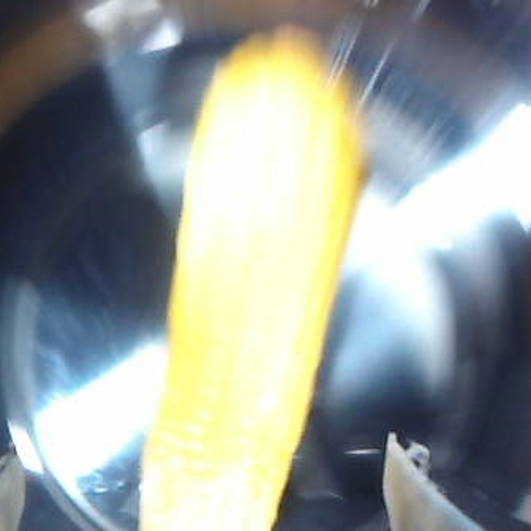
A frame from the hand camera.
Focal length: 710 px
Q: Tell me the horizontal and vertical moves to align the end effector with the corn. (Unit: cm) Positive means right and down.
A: [0.9, -1.6]
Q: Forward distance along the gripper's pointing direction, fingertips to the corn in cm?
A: 3.8
